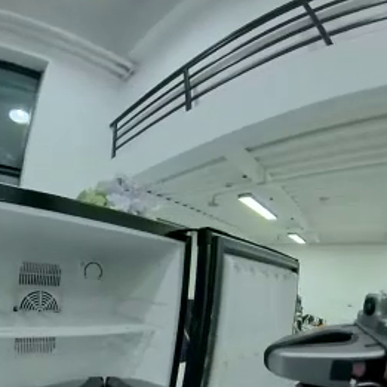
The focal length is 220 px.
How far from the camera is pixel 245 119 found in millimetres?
2070

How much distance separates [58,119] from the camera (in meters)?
3.16

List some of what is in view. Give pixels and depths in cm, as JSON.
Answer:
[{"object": "fridge", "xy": [40, 278], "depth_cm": 35.0}]

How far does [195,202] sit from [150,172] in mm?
1653

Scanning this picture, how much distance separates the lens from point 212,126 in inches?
90.29

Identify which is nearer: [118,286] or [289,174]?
[118,286]

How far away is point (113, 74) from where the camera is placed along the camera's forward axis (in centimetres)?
421.4

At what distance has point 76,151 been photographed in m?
3.25

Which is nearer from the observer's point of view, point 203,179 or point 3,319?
point 3,319

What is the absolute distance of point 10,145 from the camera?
270.4cm

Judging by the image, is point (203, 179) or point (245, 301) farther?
point (203, 179)

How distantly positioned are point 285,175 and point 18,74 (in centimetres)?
440.9

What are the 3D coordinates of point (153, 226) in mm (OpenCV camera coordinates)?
(-61, 50, 351)

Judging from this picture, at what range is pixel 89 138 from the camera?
3.49 meters

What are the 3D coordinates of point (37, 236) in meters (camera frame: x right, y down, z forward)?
(-0.235, 0.055, 0.285)

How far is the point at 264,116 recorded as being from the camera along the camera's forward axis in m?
1.96

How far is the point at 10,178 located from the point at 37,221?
131.97 inches

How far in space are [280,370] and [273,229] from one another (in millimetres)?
5687
